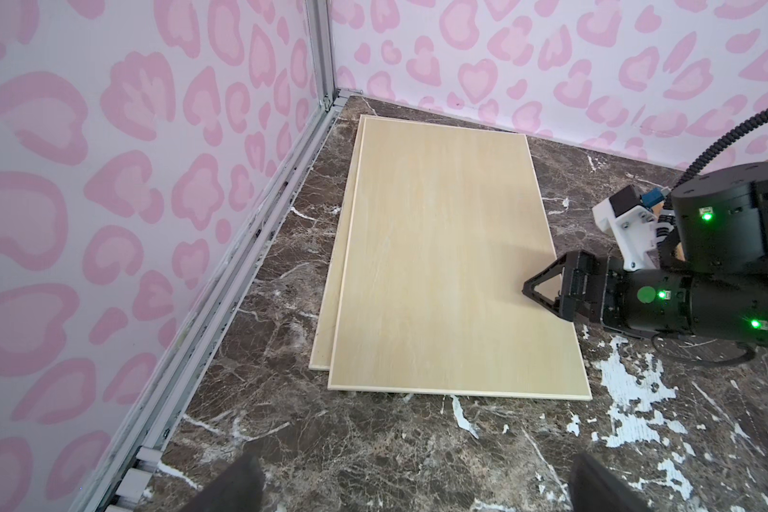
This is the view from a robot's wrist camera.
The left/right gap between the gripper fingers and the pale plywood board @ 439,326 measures 3.1 cm to the right.
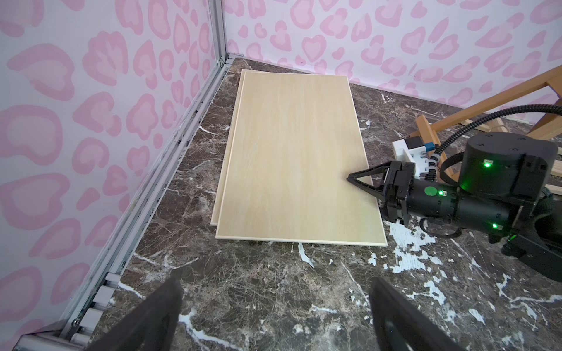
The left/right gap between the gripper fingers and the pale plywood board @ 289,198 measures 3.1 cm to the right.
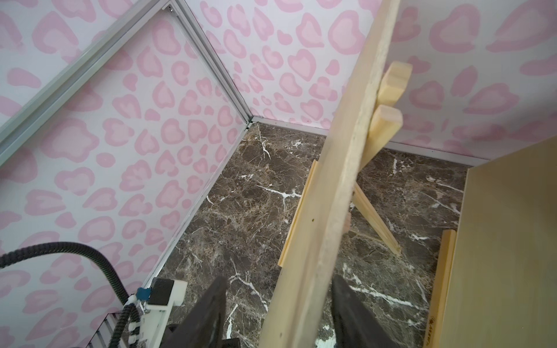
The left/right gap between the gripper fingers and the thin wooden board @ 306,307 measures 1.2 cm to the right.
